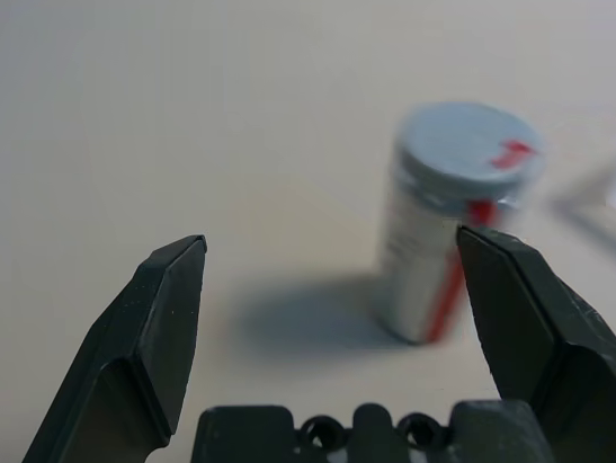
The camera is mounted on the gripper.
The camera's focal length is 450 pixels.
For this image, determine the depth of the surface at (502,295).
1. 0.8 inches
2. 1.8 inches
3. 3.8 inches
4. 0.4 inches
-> 3.
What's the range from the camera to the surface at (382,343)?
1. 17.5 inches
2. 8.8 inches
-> 2.
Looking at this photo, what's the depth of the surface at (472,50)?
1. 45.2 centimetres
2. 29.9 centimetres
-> 1.
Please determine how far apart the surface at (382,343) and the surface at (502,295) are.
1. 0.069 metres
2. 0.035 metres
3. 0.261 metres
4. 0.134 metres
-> 4.
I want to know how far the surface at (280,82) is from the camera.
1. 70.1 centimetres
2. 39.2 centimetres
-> 2.
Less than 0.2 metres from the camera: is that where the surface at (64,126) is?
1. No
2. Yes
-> 1.
